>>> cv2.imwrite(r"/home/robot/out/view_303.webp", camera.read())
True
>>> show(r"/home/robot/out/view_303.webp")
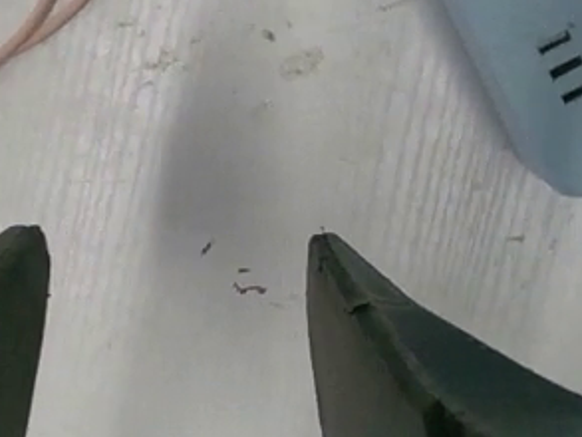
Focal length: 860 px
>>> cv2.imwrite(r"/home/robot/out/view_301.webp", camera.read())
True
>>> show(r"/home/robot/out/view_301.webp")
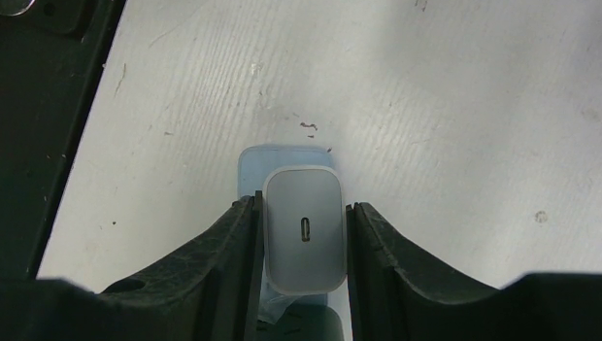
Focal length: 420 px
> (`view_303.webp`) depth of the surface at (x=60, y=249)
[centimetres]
Close to 23.4 cm.
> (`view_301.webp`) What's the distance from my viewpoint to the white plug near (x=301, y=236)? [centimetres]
Maybe 14.1 cm.
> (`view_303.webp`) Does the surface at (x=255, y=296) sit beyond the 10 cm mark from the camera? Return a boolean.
True
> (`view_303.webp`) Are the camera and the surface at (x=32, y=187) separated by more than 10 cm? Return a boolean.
True
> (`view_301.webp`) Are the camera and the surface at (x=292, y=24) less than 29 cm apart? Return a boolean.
True
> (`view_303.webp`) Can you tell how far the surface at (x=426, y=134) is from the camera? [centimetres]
Estimated at 23.0 cm.
